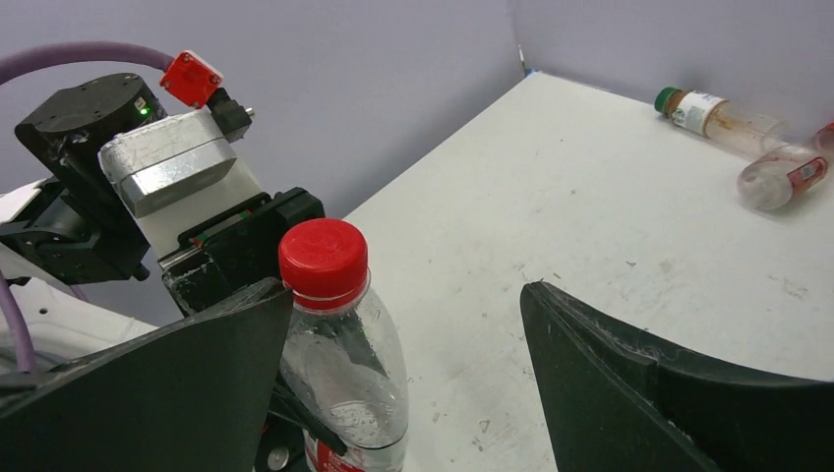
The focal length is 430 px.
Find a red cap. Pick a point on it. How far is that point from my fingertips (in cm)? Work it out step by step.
Where the fingertips would meet: pixel (405, 287), depth ≈ 14.9 cm
Red cap: pixel (323, 248), depth ≈ 14.9 cm
Forward = object depth - fingertip depth = 14.9 - 14.9 = 0.0 cm
Right of the fingertips ≈ -2.9 cm
Down from the fingertips ≈ -1.4 cm
Straight-line distance = √(forward² + right² + down²) = √(0.0² + (-2.9)² + (-1.4)²) = 3.2 cm
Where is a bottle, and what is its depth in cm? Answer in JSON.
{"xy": [740, 128], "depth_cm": 56.1}
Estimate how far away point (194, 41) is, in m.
0.591
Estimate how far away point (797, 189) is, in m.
0.477
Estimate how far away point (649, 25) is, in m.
0.633
